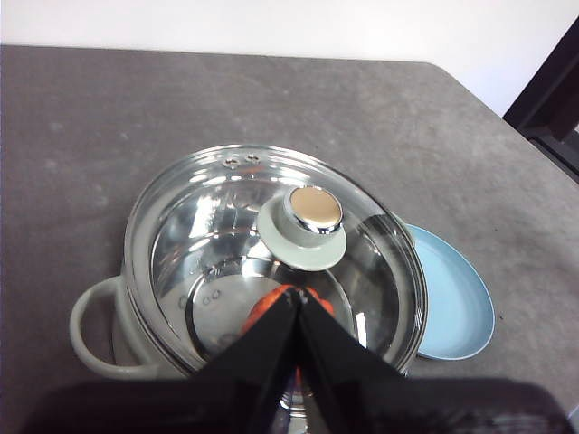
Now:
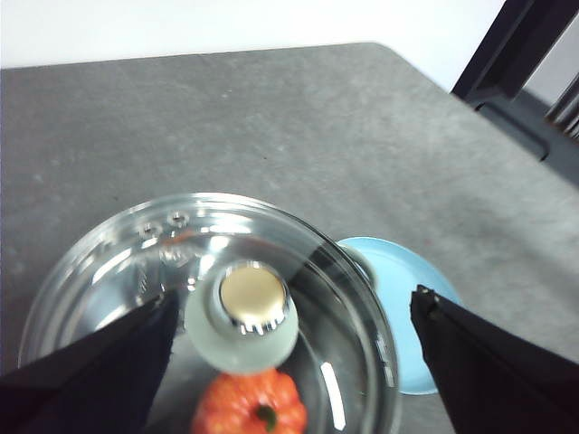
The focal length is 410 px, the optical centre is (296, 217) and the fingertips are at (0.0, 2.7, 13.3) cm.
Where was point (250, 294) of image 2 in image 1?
[313, 207]
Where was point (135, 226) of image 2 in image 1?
[219, 157]
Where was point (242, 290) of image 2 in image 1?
[308, 203]
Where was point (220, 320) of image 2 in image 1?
[288, 222]
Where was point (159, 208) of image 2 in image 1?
[239, 149]
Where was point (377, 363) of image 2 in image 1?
[410, 298]
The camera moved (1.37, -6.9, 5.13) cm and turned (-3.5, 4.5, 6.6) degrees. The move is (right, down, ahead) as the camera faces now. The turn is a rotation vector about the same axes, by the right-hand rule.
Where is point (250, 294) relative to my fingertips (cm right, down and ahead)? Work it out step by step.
In image 1: (313, 207)
Lens distortion: small
With the camera's turn undone = (313, 207) rotated by (3.5, -4.5, -6.6) degrees = (278, 182)
Disparity in y = 182 − 294 = -112 px
Pixels from centre = 182 − 217 = -35 px
Depth = (focal length × move down − pixels from centre × move ahead) / disparity = (410 × (-6.9) − (-35) × 5.13) / (-112) = (-2829 − (-179.55)) / (-112) = -2649.45 / (-112) = 23.7 cm
Right of the camera = (x − centre x) × depth / focal length = (250 − 296) × 23.7 / 410 = -2.7 cm
Down from the camera = (y − centre y) × depth / focal length = (294 − 217) × 23.7 / 410 = 4.5 cm
Offset = (right, down, depth) − fingertips = (-2.7, 4.5, 23.7) − (0.0, 2.7, 13.3) = (-2.7, 1.8, 10.4) cm
Would the fingertips close on that exact spot? no
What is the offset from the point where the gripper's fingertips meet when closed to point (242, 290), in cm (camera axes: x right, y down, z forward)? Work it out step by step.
In image 1: (308, 203)
Lens distortion: small
With the camera's turn undone = (308, 203) rotated by (3.5, -4.5, -6.6) degrees = (273, 178)
Disparity in y = 178 − 290 = -112 px
Pixels from centre = 178 − 217 = -39 px
Depth = (focal length × move down − pixels from centre × move ahead) / disparity = (410 × (-6.9) − (-39) × 5.13) / (-112) = (-2829 − (-200.07)) / (-112) = -2628.93 / (-112) = 23.5 cm
Right of the camera = (x − centre x) × depth / focal length = (242 − 296) × 23.5 / 410 = -3.1 cm
Down from the camera = (y − centre y) × depth / focal length = (290 − 217) × 23.5 / 410 = 4.2 cm
Offset = (right, down, depth) − fingertips = (-3.1, 4.2, 23.5) − (0.0, 2.7, 13.3) = (-3.1, 1.5, 10.2) cm
Would the fingertips close on that exact spot? no
